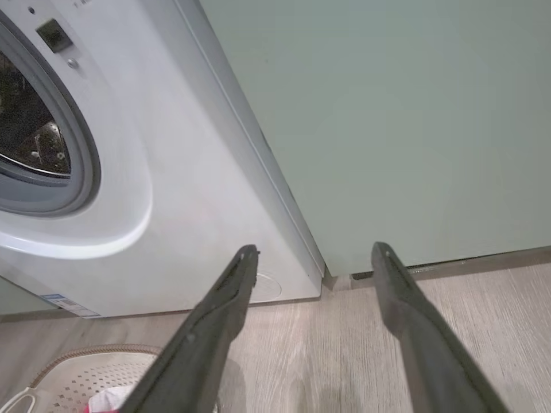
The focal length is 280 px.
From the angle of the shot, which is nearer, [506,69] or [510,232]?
[506,69]

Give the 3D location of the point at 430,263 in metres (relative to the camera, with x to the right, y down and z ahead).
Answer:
(0.239, 0.088, 0.405)

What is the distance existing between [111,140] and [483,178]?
1.322 ft

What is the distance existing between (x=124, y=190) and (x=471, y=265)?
546 millimetres

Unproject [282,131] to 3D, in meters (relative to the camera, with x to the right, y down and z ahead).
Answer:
(0.008, -0.071, 0.267)

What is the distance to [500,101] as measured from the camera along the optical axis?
0.21 meters

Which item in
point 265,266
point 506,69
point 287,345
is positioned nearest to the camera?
point 506,69

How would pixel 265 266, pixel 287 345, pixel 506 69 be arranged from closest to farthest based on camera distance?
pixel 506 69
pixel 265 266
pixel 287 345

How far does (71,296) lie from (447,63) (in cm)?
76.4

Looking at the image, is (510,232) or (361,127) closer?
(361,127)

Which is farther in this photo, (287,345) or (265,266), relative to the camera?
(287,345)

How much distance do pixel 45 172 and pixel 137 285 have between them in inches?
9.20

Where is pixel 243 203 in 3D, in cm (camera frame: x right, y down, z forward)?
(-3.6, -0.4, 33.7)

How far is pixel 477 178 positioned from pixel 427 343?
280 mm

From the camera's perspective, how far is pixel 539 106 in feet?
0.69

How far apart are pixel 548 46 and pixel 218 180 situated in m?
0.31

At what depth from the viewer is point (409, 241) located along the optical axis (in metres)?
0.36

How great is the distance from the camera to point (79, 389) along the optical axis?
0.50 meters

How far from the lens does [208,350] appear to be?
7.0 centimetres

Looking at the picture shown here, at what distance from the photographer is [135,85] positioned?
0.821 ft

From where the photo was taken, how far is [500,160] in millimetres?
253

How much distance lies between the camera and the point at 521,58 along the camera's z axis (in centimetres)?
18.8

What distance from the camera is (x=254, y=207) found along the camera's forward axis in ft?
1.12
